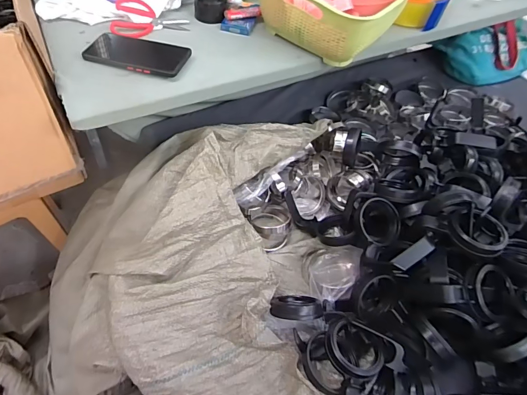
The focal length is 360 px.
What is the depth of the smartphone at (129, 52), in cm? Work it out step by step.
Edge pixels: (89, 45), (185, 64)
True size across the view ≈ 15.6 cm
Apparent size = √((185 - 89)² + (64 - 45)²) = 98 px
Depth = focal length × true size / apparent size = 360 × 15.6 / 98 = 57.3 cm
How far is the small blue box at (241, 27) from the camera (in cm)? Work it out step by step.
Edge pixels: (220, 25), (255, 25)
True size across the view ≈ 6.4 cm
Apparent size = 255 - 220 = 35 px
Depth = focal length × true size / apparent size = 360 × 6.4 / 35 = 65.8 cm
